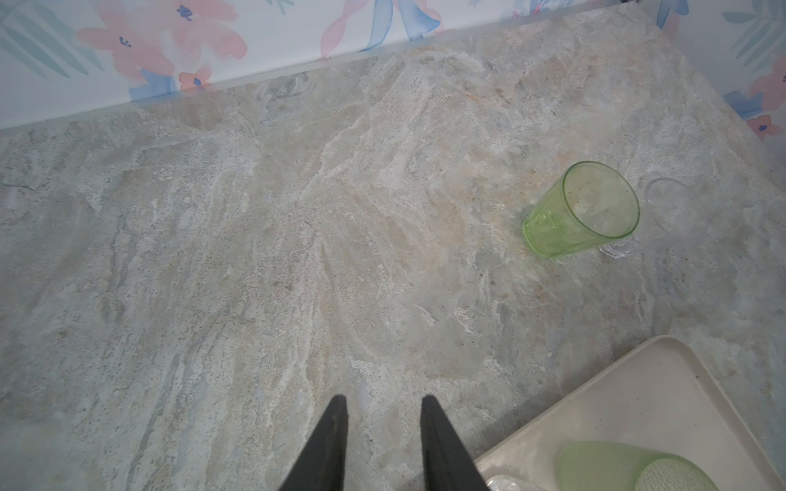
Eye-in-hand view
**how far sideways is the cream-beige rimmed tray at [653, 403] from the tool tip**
Right by 0.266 m

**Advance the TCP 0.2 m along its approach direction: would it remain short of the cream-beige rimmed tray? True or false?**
False

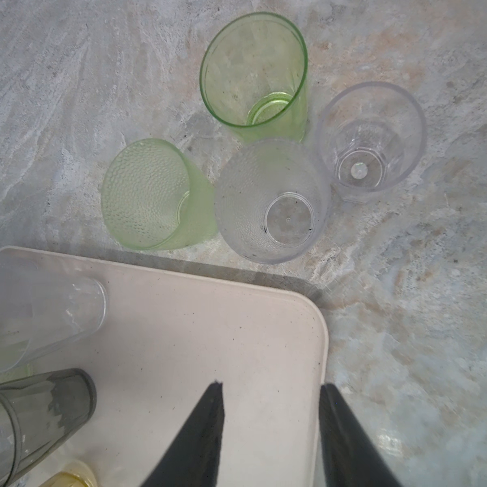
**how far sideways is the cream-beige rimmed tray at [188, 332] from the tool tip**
Left by 0.076 m

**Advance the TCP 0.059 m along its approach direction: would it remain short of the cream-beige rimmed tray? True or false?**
True

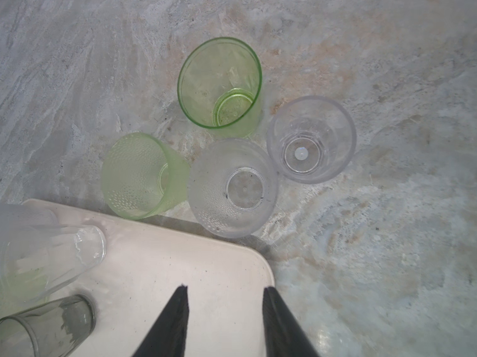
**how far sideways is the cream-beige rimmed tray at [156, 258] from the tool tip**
Left by 0.083 m

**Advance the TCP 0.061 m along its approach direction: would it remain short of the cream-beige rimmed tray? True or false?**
True

